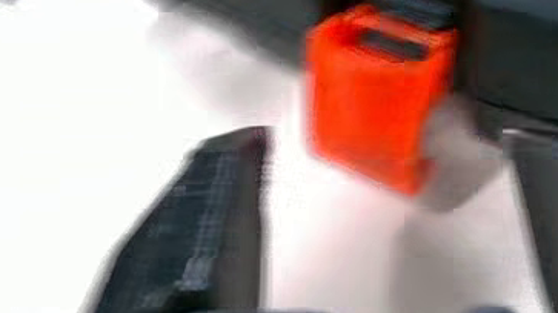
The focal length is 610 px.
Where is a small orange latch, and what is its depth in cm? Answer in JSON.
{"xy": [380, 69], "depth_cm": 12.5}
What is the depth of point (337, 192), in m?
0.147
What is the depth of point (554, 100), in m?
0.122
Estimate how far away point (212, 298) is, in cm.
6.3
